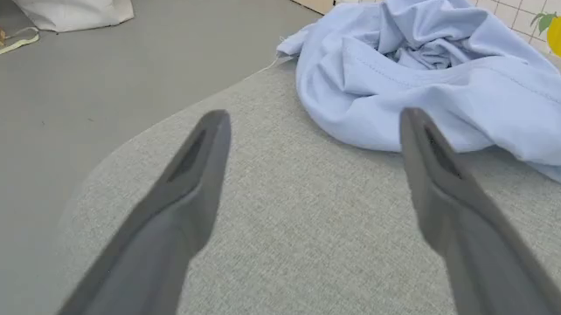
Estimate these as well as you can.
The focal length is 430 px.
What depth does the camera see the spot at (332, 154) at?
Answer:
0.321 metres
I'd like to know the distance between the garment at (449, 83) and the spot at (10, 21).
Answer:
1.338 metres
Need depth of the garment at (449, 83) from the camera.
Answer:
0.277 metres
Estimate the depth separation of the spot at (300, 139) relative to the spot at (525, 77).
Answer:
0.070 metres
